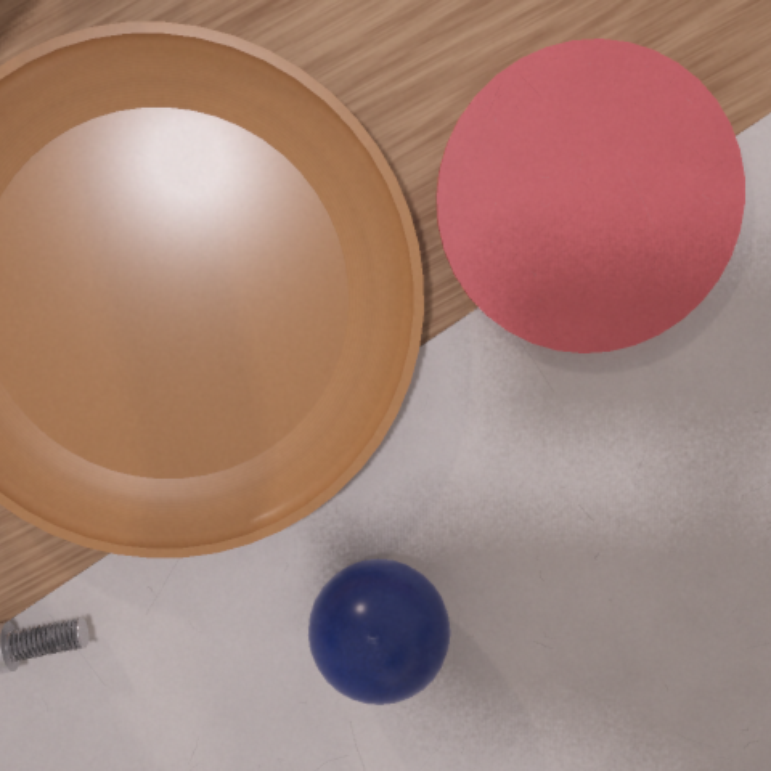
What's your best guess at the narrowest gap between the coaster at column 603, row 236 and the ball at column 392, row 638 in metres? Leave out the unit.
0.08

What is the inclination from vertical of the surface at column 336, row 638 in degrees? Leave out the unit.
50

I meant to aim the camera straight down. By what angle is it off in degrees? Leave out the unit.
9

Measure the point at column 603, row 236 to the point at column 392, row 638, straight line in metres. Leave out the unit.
0.13

